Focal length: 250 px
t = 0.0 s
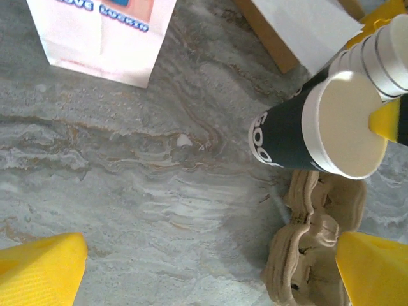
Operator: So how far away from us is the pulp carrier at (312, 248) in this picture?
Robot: ~33.3 centimeters
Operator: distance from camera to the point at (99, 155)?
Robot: ~29.7 centimeters
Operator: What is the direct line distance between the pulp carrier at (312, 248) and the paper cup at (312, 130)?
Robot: ~21.1 centimeters
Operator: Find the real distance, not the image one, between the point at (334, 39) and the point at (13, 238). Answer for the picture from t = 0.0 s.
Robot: ~50.5 centimeters
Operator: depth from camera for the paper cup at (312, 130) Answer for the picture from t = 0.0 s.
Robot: ~19.1 centimeters
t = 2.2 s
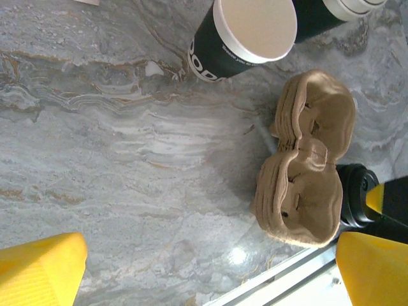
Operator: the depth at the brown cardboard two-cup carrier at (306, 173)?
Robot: ~31.3 centimeters
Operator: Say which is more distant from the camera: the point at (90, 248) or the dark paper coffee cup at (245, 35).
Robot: the point at (90, 248)
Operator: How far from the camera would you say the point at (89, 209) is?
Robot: ~25.5 centimeters
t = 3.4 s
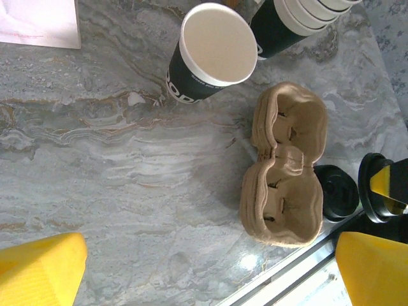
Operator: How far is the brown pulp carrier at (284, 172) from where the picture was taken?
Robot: ~32.3 centimeters
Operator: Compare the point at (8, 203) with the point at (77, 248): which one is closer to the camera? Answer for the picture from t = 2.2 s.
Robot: the point at (77, 248)
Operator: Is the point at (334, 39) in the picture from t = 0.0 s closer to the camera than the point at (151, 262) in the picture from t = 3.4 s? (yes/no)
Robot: no
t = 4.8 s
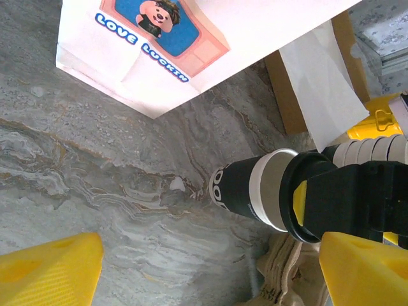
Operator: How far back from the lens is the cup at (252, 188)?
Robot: ~25.6 centimeters
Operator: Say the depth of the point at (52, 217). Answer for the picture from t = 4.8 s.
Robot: ~24.2 centimeters
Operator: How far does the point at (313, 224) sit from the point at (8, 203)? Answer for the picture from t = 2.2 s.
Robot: ~32.7 centimeters
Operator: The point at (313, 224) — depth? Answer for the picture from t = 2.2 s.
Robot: ~31.0 centimeters
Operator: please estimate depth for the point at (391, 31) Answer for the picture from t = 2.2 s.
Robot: ~52.1 centimeters
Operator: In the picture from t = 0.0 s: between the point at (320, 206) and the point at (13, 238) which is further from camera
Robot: the point at (320, 206)
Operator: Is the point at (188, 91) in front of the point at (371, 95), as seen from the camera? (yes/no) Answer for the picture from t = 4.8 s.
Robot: yes
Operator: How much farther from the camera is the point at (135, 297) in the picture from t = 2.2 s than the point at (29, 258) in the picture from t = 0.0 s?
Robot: 19.9 centimeters
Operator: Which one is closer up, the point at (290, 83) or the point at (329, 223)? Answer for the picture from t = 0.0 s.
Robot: the point at (329, 223)
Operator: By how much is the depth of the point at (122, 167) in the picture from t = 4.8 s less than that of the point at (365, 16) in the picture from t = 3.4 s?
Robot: 29.0 centimeters
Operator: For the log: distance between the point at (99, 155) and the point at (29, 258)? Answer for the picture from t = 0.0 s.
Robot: ~24.2 centimeters
